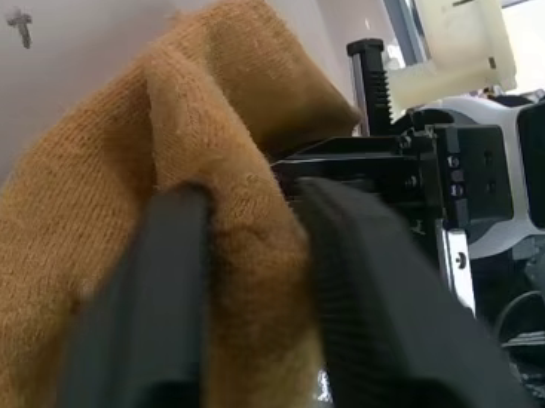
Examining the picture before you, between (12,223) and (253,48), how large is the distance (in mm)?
82

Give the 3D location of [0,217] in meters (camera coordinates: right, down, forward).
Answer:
(-0.049, 0.003, 0.102)

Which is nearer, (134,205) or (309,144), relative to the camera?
(134,205)

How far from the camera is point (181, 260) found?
7.2 cm

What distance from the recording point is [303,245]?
9.1cm

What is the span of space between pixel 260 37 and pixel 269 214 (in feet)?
0.27

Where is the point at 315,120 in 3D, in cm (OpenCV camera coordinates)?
(1.3, -2.7, 18.8)

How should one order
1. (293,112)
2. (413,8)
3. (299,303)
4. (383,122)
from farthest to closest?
(413,8), (383,122), (293,112), (299,303)

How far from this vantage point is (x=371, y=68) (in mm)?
234

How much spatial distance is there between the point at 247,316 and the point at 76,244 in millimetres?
36

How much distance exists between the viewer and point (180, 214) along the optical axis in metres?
0.08

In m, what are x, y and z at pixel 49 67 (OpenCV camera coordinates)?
(-0.052, -0.032, 0.130)

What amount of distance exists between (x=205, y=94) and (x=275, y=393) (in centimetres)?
5.3

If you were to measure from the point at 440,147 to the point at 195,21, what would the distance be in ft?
0.30

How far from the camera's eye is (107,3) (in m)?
0.16

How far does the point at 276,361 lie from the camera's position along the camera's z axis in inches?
3.62

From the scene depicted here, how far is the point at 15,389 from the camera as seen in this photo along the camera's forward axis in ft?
0.31

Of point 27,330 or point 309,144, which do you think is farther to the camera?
point 309,144

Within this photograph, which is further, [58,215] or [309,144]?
[309,144]

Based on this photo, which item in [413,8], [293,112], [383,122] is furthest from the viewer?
[413,8]

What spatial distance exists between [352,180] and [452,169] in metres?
0.03

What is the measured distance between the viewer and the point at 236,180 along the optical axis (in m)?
0.09

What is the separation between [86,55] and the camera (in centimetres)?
14.4
